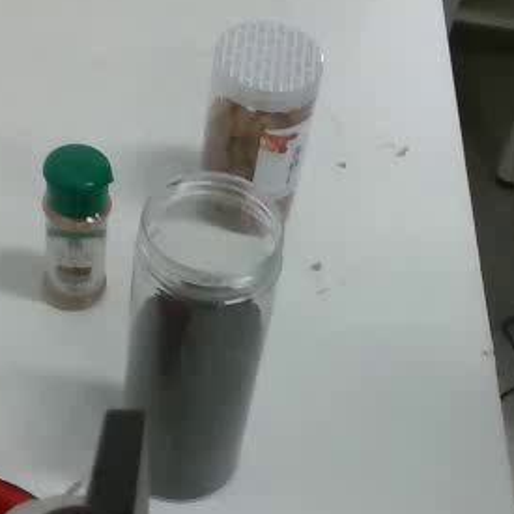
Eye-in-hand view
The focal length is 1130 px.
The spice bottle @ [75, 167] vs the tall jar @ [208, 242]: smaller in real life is the spice bottle.
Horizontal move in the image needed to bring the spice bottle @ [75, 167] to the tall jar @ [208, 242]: right.
